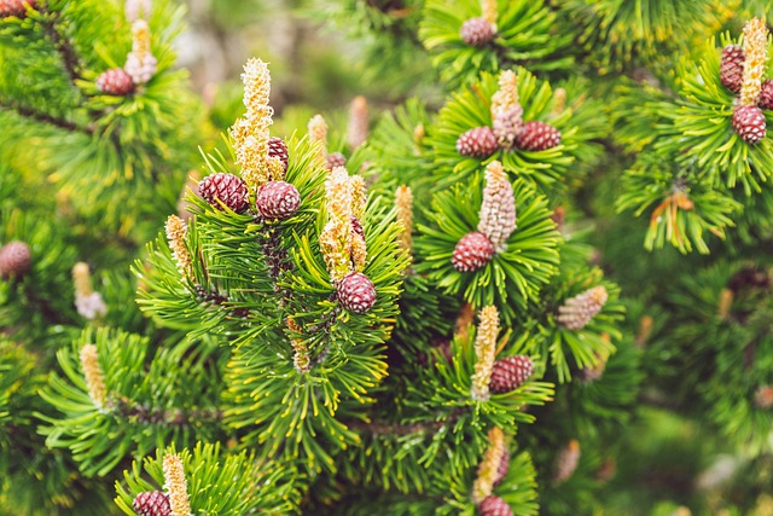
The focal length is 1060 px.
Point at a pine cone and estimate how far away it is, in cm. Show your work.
Pixel: (225, 191)
Edges: (199, 183), (246, 199)
Apparent span = sqrt((246 - 199)^2 + (199 - 183)^2) = 50 px
True span ≈ 2.5 cm
Distance = focal length * true span / apparent span = 1060 * 2.5 / 50 = 53.0 cm
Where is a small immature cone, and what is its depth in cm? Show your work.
Pixel: (256, 128)
Edges: (254, 58), (257, 186)
Apparent span = sqrt((257 - 254)^2 + (186 - 58)^2) = 128 px
True span ≈ 6.3 cm
Distance = focal length * true span / apparent span = 1060 * 6.3 / 128 = 52.2 cm
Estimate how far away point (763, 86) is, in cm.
60.2
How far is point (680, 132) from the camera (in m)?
0.654
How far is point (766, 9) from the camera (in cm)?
65.4
